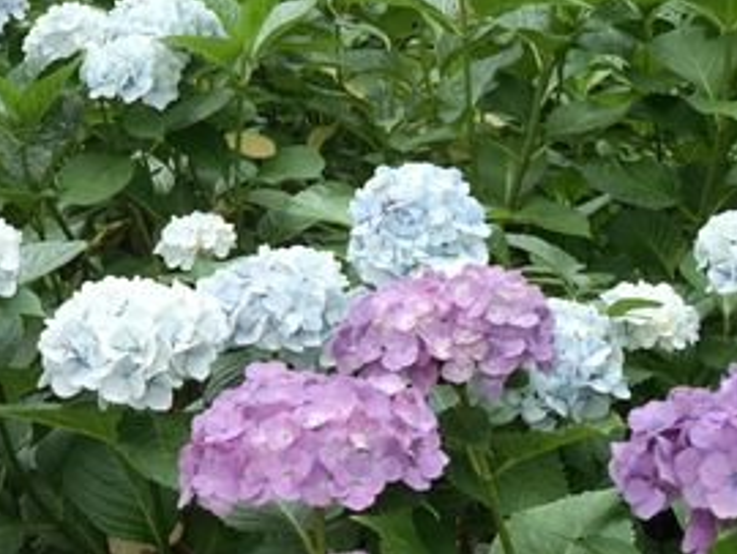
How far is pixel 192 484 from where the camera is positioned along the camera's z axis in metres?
1.67

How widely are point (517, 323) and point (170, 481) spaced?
0.49 m

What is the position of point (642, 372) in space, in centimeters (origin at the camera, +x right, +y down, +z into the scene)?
(34, 12, 257)

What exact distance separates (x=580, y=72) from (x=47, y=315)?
1.08m

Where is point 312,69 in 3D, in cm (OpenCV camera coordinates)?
(-9, -33, 331)

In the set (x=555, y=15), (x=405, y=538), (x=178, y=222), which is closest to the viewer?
(x=405, y=538)

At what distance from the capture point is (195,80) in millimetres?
2967

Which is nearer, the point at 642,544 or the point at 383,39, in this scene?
the point at 642,544

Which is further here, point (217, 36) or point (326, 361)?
point (217, 36)

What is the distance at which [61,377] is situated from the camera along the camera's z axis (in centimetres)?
216

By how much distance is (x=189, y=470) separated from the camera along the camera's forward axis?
66.5 inches

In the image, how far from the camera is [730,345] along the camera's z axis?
108 inches

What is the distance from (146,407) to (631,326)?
2.13 feet

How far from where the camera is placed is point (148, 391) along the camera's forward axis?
83.9 inches

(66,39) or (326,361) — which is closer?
(326,361)

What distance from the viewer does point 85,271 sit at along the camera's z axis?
316cm

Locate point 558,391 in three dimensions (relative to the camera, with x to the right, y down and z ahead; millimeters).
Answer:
(206, 125, 2240)

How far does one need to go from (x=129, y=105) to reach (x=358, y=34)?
69 centimetres

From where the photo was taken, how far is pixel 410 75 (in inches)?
130

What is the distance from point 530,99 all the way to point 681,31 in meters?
0.25

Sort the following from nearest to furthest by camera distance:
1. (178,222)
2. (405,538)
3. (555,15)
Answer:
(405,538)
(178,222)
(555,15)

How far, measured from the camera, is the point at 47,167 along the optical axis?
9.75 feet

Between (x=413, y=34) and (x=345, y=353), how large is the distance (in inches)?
64.2
